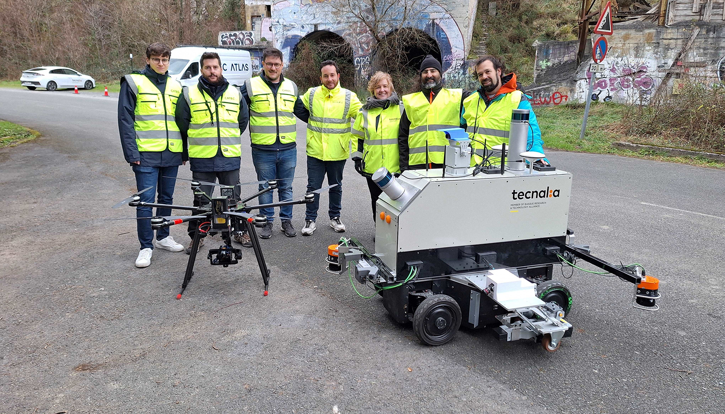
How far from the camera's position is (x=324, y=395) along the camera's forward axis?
9.92ft

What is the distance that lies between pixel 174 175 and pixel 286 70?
2114cm

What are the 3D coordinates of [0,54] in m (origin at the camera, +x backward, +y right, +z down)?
(-38.59, -28.52, -12.06)

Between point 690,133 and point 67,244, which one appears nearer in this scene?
point 67,244

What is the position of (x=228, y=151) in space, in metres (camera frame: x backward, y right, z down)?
(-5.28, -1.45, -0.60)

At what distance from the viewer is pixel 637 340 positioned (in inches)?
143

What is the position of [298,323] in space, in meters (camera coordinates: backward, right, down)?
(-3.93, -0.51, 0.93)

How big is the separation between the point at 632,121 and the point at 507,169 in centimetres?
1023

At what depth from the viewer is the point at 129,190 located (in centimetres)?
799

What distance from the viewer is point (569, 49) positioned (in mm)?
17562

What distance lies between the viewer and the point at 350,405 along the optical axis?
295 centimetres

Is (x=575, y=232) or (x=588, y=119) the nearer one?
(x=575, y=232)

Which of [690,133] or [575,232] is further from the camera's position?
[690,133]

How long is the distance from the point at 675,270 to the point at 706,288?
397 millimetres

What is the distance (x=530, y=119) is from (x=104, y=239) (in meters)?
4.92

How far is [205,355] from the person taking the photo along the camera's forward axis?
348 centimetres

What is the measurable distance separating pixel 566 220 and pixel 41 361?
398 cm

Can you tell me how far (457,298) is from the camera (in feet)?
12.1

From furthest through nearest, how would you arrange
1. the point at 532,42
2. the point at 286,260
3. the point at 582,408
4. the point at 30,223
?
the point at 532,42, the point at 30,223, the point at 286,260, the point at 582,408

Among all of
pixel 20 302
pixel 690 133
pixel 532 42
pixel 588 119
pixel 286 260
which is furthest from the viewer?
pixel 532 42

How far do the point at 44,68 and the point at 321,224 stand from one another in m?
28.9

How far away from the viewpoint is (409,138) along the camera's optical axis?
5.05 metres

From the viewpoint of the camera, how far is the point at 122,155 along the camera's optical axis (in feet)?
34.9
